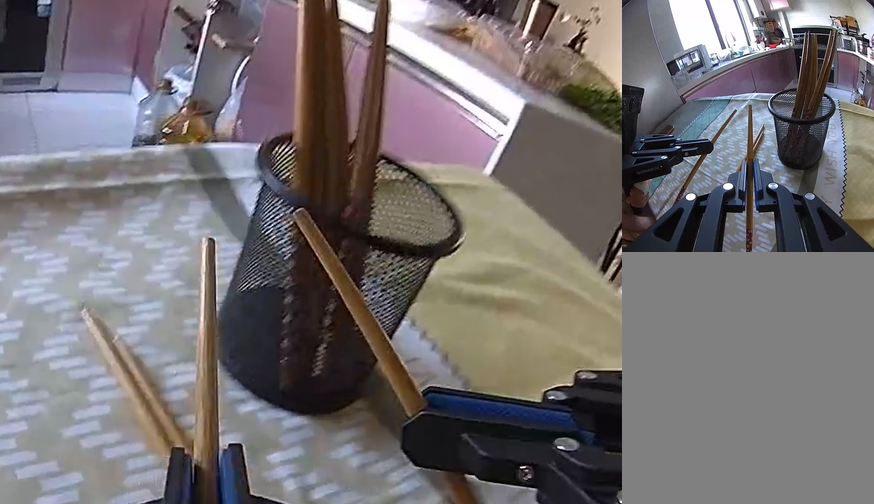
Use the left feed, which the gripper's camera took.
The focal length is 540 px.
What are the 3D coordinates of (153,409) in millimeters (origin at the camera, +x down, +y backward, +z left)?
(64, -205, 63)

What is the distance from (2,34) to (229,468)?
238.6cm

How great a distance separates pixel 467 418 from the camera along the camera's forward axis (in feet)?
0.478

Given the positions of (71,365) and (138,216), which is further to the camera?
(138,216)

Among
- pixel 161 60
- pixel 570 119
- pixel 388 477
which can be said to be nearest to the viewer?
pixel 388 477

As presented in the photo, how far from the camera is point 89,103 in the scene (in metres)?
2.162

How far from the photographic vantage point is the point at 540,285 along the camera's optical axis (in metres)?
0.426

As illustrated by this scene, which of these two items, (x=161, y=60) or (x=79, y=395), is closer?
(x=79, y=395)

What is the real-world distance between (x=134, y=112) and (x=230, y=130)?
799mm

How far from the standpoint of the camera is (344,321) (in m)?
0.211

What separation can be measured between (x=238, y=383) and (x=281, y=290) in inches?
2.19

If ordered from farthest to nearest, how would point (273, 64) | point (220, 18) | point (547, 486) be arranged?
point (220, 18) > point (273, 64) > point (547, 486)

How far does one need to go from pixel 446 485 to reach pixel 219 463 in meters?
0.158

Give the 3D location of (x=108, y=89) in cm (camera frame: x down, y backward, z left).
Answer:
(-78.0, -229.8, 89.8)

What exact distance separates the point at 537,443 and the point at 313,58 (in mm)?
181

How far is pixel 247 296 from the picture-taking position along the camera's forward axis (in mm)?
226

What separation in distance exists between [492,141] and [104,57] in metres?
1.975

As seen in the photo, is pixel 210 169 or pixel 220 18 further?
pixel 220 18

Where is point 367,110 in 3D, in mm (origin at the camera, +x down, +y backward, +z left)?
(-66, -244, -27)

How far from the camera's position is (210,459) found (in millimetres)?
115

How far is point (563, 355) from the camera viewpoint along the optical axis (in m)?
0.357

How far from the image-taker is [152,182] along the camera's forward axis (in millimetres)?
332

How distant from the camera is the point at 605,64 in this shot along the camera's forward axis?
4363 millimetres
